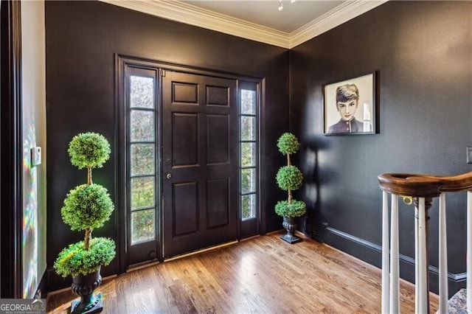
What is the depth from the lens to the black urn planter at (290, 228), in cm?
312.5
